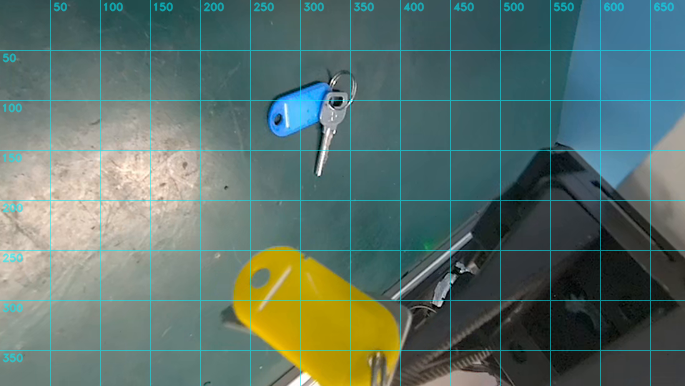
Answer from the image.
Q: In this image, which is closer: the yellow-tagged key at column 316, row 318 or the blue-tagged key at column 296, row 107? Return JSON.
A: {"answer": "yellow-tagged key"}
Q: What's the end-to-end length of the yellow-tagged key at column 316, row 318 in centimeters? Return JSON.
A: {"answer_cm": 4.5}
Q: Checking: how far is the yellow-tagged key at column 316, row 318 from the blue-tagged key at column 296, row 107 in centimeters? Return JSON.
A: {"answer_cm": 18.0}
